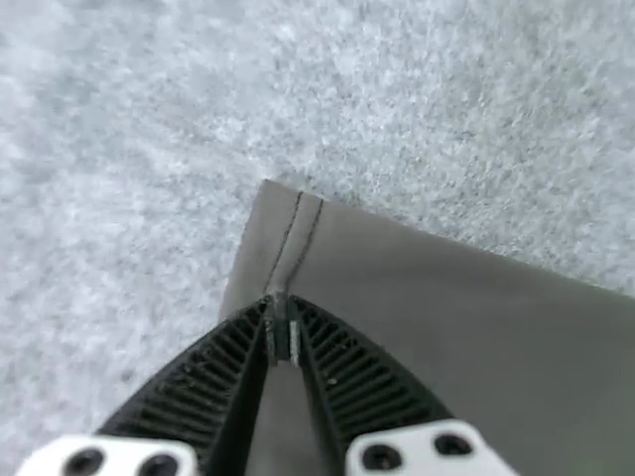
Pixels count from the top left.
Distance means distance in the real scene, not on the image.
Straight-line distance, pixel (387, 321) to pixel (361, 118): 7.1 centimeters.
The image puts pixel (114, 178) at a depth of 14.8 centimeters.
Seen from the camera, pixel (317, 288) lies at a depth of 15.4 centimeters.
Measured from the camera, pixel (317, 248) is 15.4 centimeters away.
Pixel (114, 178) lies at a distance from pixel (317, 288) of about 7.6 centimeters.
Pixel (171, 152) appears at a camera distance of 14.9 centimeters.
